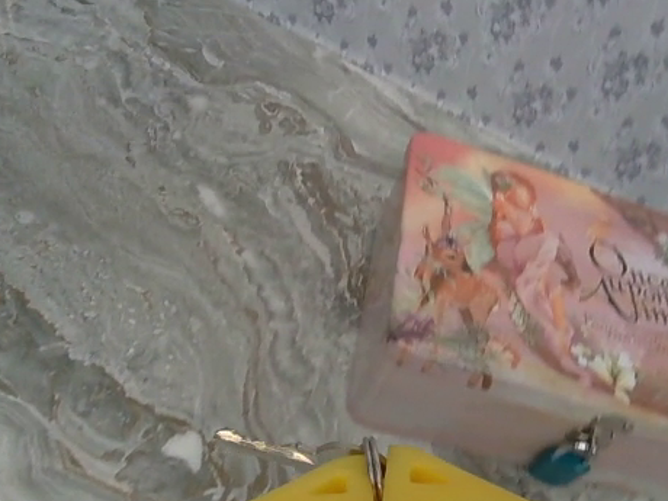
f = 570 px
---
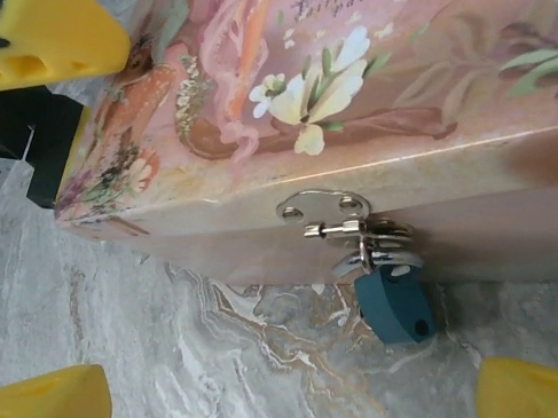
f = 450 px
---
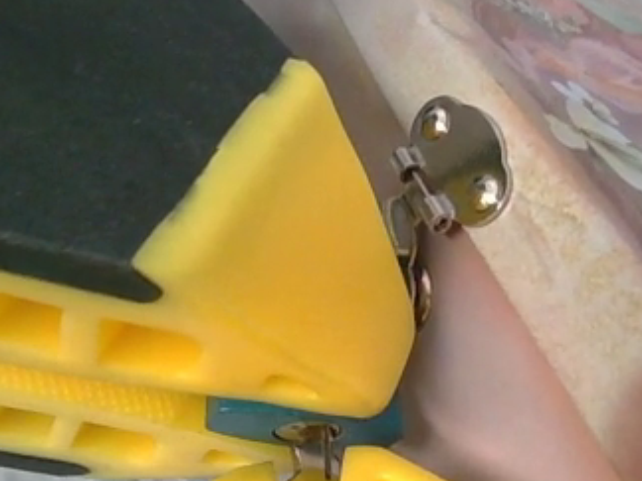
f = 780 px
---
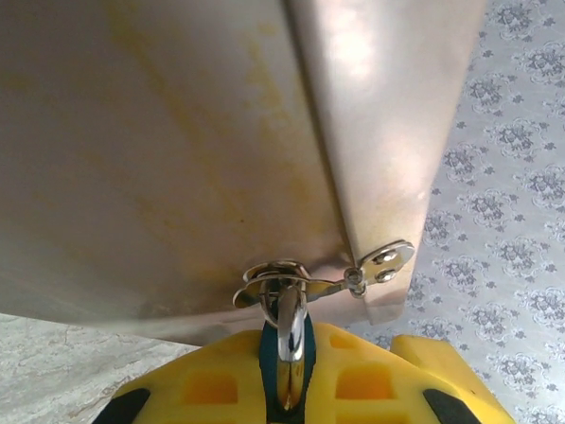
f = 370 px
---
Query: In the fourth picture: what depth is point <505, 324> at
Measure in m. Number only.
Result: 0.572
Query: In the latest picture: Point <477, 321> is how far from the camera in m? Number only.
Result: 0.588
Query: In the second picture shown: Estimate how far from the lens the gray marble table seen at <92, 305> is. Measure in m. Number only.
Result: 0.303
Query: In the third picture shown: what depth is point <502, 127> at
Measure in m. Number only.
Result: 0.097
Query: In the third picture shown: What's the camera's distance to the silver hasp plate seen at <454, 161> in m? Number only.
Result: 0.101
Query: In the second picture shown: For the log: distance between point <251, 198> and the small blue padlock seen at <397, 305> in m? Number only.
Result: 0.052
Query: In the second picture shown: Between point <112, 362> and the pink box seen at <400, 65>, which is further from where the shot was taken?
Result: point <112, 362>
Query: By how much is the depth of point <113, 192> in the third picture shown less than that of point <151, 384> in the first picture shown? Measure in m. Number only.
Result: 0.236
